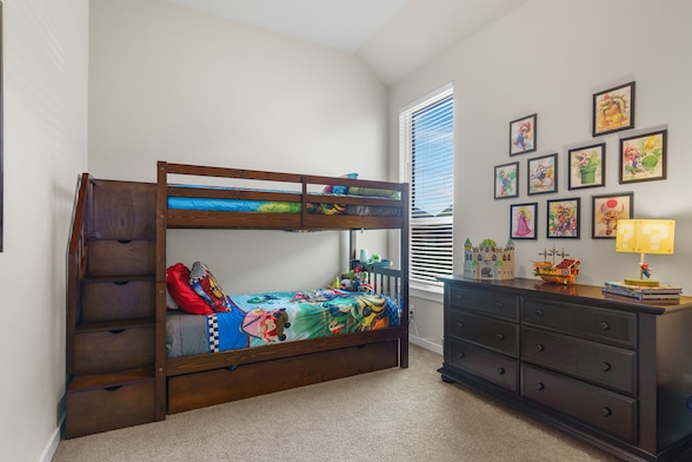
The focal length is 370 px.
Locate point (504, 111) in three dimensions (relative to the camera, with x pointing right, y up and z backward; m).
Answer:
(1.34, 1.01, -3.12)

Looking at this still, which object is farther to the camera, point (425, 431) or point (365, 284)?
point (365, 284)

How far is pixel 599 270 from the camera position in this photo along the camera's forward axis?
2399 millimetres

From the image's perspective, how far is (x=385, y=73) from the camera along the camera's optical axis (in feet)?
14.6

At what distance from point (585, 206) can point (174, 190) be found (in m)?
2.78

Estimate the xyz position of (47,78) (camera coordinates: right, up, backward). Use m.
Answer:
(-1.63, 0.83, -2.04)

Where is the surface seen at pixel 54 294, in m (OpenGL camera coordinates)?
(-1.67, -0.36, -2.13)

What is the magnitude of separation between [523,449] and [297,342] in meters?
1.61

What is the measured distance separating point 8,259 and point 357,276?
2.79 m

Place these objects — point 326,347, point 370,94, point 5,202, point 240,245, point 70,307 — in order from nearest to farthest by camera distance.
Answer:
1. point 5,202
2. point 70,307
3. point 326,347
4. point 240,245
5. point 370,94

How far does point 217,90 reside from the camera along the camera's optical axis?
3700 millimetres

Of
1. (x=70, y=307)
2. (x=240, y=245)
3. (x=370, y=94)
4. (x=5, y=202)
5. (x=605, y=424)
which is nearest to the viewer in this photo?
(x=5, y=202)

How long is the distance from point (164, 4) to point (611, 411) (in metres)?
4.62

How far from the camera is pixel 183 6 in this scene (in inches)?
140

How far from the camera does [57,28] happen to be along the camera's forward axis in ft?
7.23

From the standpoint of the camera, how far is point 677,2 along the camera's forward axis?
2.07 m

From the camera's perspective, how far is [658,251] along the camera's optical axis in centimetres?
184

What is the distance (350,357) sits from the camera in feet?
9.98

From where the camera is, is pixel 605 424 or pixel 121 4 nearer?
pixel 605 424

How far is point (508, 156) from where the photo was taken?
3.07m

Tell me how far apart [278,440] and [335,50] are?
158 inches

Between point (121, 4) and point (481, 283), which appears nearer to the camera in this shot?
point (481, 283)

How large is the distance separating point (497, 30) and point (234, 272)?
3284 mm
